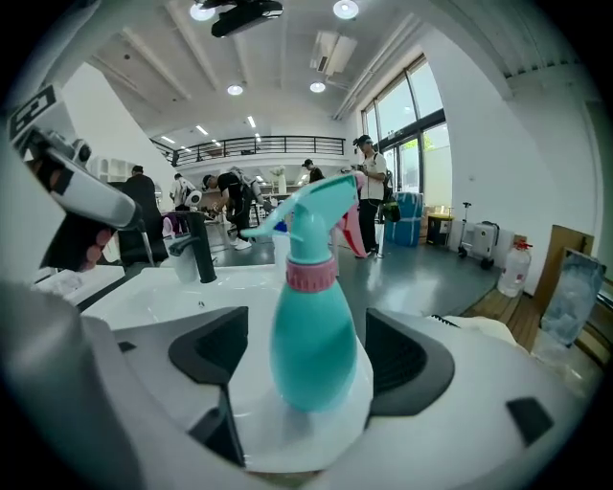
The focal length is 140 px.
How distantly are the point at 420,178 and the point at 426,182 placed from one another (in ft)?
0.541

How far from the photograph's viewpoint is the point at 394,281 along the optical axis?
120.2cm

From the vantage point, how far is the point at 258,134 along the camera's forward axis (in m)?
5.015

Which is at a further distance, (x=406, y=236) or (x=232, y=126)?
(x=232, y=126)

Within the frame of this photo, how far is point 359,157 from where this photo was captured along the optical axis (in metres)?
4.565

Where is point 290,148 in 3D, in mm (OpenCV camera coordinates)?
(-611, -3722, 5235)

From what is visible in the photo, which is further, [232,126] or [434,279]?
[232,126]

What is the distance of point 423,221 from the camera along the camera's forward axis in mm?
2169

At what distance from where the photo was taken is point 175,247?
22.1cm

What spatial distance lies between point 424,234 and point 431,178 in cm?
129.9

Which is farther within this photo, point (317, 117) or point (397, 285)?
point (317, 117)

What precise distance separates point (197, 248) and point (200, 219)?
6.8 cm

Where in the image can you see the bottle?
[311,325]

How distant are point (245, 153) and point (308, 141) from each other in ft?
8.635

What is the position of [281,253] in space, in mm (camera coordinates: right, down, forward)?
(-55, 27, 315)

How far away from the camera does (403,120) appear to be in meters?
2.613

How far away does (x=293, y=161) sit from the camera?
5139 millimetres

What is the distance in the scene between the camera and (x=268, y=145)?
512.7cm
